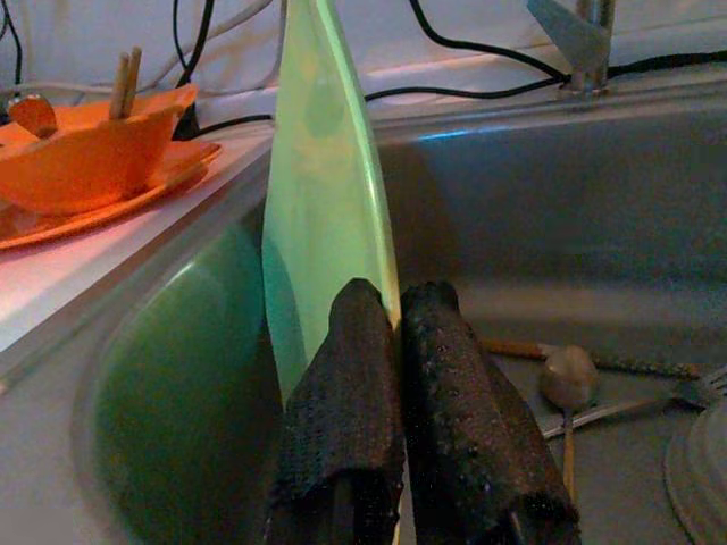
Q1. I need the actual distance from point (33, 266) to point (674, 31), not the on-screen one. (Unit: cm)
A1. 53 centimetres

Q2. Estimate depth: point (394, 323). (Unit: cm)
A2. 9 centimetres

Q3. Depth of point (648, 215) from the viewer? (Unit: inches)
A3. 15 inches

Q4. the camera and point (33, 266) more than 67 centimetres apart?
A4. no

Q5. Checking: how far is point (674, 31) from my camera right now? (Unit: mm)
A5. 393 millimetres

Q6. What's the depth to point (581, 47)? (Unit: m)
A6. 0.34 metres

